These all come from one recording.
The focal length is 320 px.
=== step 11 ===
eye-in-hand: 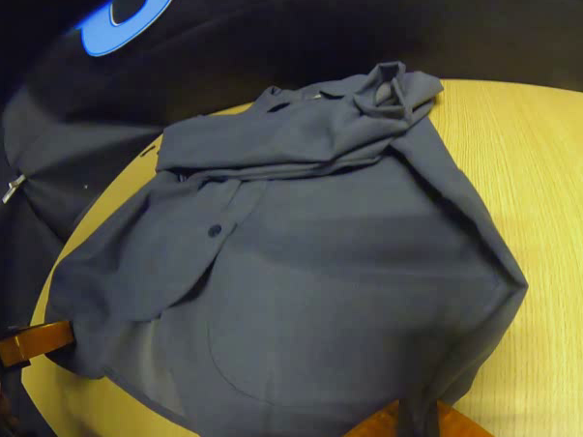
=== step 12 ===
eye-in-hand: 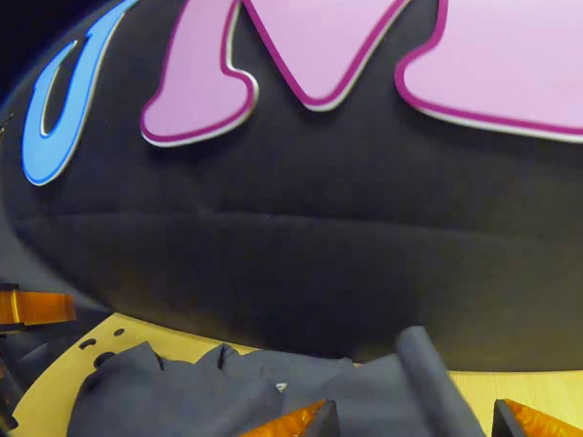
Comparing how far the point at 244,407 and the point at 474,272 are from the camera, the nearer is the point at 474,272.
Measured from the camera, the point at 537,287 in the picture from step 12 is 19.0 centimeters away.
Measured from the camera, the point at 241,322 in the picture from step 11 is 20.4 centimeters away.
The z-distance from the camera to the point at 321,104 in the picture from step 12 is 18.0 centimeters.
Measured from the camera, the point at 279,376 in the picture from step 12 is 32.7 centimeters away.
